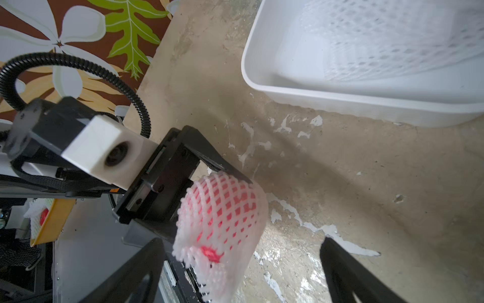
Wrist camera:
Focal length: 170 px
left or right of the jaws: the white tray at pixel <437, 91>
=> right
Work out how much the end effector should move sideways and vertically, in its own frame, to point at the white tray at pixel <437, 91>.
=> 18.6 cm right, 6.3 cm up
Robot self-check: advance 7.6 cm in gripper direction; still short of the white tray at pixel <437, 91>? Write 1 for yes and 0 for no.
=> 1
